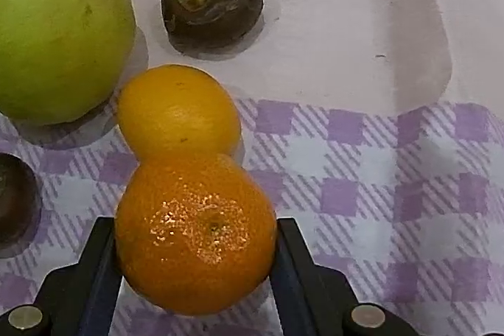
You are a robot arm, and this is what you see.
Swinging the camera right or left: which one points it more at the green pear?
Options: right | left
left
Looking through the camera, which side of the little orange @ (194, 225) does the green pear not sit on, right or left?
Options: right | left
right
